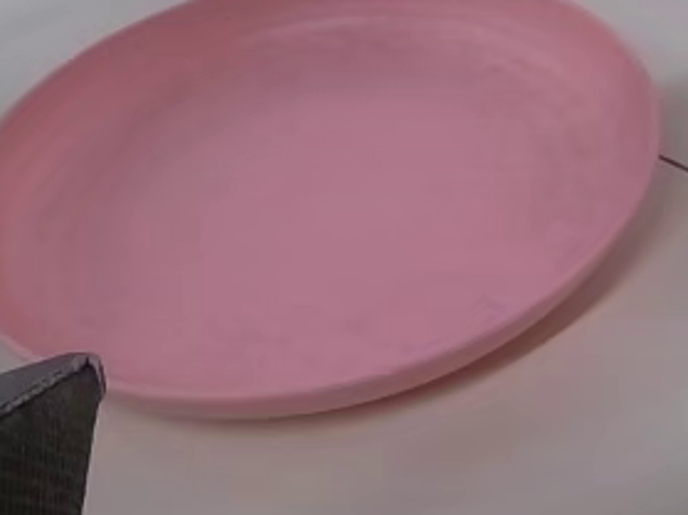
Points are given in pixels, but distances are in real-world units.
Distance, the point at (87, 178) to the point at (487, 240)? They're about 5.2 inches apart.
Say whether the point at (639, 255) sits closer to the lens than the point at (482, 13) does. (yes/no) Yes
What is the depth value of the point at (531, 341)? It's roughly 9.3 inches from the lens.
